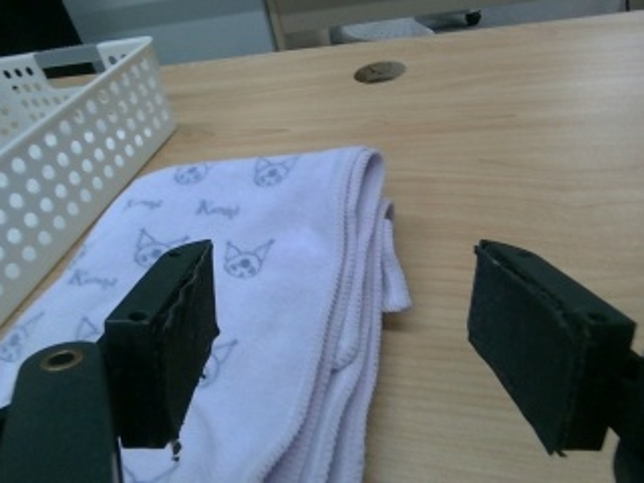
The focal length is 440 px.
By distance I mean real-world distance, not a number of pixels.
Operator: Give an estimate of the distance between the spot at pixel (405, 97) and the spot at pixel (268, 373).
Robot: roughly 0.278 metres
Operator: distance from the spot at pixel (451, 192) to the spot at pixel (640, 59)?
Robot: roughly 0.216 metres
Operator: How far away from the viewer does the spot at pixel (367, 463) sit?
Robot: roughly 0.164 metres
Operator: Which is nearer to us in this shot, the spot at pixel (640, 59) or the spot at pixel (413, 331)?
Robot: the spot at pixel (413, 331)
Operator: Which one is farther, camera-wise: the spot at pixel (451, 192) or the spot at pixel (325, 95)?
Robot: the spot at pixel (325, 95)
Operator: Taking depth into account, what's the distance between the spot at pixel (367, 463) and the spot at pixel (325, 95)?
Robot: roughly 0.328 metres
